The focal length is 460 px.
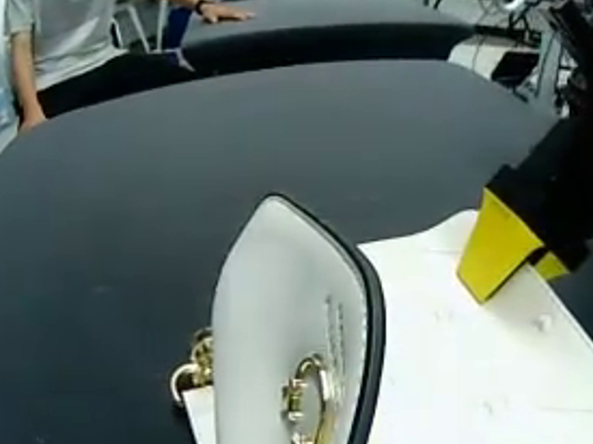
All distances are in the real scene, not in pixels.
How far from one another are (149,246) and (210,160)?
128 mm

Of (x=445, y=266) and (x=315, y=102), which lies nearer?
(x=445, y=266)

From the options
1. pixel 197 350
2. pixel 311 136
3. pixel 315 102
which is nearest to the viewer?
pixel 197 350

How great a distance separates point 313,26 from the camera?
99.4 centimetres

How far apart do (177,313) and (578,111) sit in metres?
0.219

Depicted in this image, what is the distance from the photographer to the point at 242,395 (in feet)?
0.456

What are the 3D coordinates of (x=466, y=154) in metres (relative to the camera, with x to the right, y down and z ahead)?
(0.148, -0.065, 0.384)

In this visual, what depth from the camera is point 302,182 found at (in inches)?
13.95

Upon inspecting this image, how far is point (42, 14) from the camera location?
49.46 inches

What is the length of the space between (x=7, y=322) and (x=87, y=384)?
0.099 metres

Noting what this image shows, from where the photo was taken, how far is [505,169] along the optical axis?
164 millimetres

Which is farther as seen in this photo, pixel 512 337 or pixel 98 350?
pixel 98 350

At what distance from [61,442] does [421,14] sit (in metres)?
1.259

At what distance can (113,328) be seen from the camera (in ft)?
0.788

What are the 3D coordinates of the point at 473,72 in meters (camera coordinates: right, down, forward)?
(0.253, -0.233, 0.621)

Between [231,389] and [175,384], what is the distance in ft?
0.230

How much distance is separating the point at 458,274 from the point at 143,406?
156 mm

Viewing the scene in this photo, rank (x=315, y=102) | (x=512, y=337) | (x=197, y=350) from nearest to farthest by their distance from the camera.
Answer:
1. (x=512, y=337)
2. (x=197, y=350)
3. (x=315, y=102)

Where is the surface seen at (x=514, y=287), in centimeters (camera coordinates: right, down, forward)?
(8.6, 2.3, 16.5)

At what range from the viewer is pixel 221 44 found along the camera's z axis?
981 millimetres

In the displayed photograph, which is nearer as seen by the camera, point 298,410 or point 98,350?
point 298,410

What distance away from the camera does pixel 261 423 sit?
0.428 ft

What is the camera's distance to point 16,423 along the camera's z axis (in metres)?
0.189
